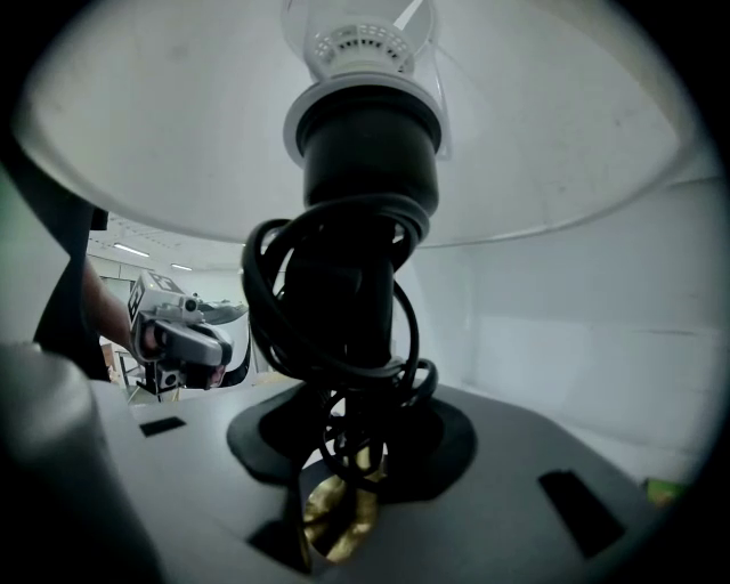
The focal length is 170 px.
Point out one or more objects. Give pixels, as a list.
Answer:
- black cord (285, 332)

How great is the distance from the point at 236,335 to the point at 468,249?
1315 mm

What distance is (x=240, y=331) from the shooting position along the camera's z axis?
1.002 metres

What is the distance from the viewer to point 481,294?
43.3cm

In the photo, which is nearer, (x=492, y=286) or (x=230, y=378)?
(x=492, y=286)

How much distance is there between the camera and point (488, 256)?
1.334 feet

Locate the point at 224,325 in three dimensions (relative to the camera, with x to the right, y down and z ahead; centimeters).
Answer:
(-80.6, 20.4, 81.8)

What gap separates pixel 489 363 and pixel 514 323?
0.137 metres

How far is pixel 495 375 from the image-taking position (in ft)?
1.247

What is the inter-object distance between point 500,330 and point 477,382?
0.575ft

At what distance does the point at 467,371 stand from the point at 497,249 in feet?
1.222

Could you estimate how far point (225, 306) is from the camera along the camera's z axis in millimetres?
901

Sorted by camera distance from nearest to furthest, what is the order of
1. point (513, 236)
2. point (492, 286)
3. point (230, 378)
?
1. point (513, 236)
2. point (492, 286)
3. point (230, 378)

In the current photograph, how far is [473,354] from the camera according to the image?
0.451 m

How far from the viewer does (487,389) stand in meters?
0.388

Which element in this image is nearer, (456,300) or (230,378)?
(456,300)

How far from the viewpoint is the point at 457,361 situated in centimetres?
46.0

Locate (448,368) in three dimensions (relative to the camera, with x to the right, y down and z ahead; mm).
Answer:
(247, 233, 454)
